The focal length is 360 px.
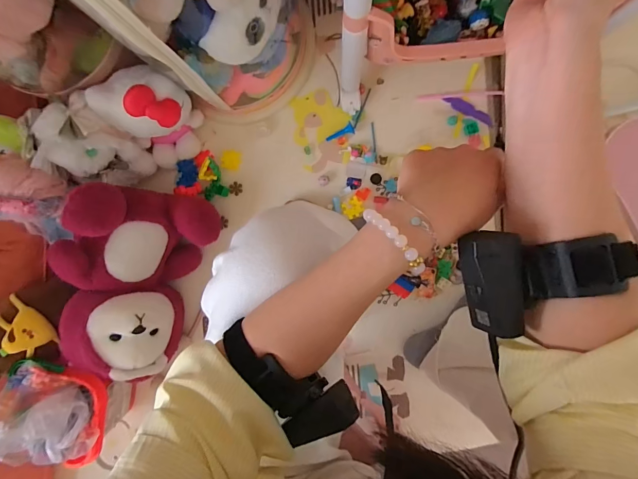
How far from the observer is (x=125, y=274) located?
24.41 inches

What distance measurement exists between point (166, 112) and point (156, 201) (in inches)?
6.04

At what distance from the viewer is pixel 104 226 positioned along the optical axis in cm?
56.1

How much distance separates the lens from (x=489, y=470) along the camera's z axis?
218mm

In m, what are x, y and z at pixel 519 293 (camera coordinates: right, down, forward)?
(0.130, 0.036, 0.249)

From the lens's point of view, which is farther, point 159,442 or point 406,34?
point 406,34

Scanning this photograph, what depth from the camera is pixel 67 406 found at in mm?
599

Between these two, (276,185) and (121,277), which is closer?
(121,277)

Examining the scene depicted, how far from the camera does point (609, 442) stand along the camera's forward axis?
8.17 inches

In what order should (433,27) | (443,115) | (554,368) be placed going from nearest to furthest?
(554,368) → (433,27) → (443,115)

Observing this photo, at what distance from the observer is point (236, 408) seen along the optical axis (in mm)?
243

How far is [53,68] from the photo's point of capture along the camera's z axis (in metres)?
0.540

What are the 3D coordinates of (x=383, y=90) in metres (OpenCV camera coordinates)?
(0.119, -0.284, 0.701)

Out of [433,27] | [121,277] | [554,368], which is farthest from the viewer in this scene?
[121,277]

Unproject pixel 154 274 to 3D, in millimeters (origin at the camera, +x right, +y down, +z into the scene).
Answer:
(-321, 68, 676)

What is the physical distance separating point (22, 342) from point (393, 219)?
2.325ft

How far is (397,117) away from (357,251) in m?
0.539

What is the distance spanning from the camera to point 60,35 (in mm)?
529

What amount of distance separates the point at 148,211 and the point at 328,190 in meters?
0.337

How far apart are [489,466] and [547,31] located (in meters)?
0.273

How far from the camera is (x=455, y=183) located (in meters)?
0.260

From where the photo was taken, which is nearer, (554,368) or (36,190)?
(554,368)

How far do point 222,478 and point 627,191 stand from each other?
50.9cm
